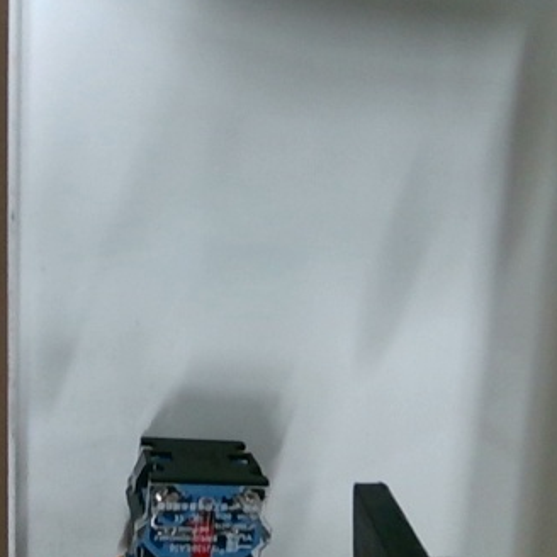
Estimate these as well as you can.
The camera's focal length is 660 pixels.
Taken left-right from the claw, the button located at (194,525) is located 0.9cm to the right.
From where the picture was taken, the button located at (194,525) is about 16.8cm away.
